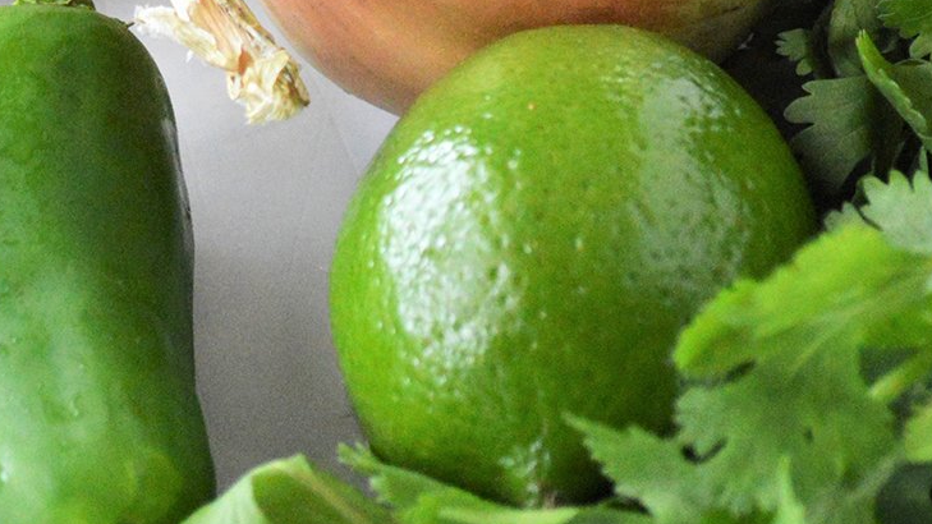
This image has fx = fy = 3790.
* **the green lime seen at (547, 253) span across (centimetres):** 5.7
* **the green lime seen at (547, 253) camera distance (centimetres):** 41.9
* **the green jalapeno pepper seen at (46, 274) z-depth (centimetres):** 43.7
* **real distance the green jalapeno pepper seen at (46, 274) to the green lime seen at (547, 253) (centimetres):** 5.9
